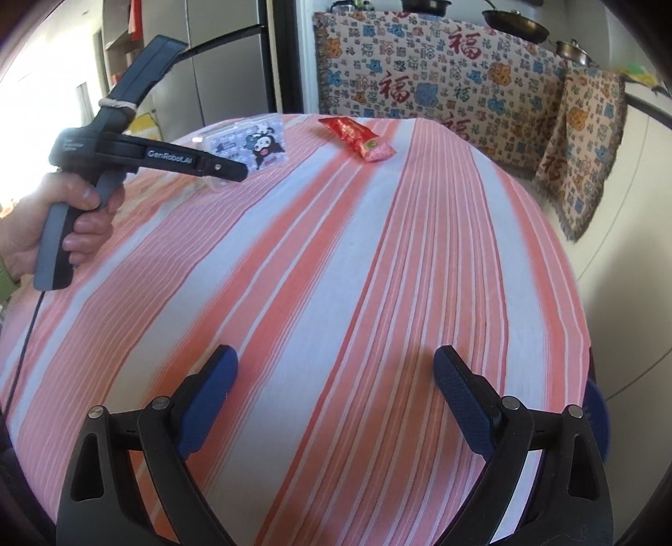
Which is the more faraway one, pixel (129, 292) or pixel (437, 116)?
pixel (437, 116)
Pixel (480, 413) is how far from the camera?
0.065 m
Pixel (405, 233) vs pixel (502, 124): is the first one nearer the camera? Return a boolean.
true
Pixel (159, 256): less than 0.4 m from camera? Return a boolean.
true
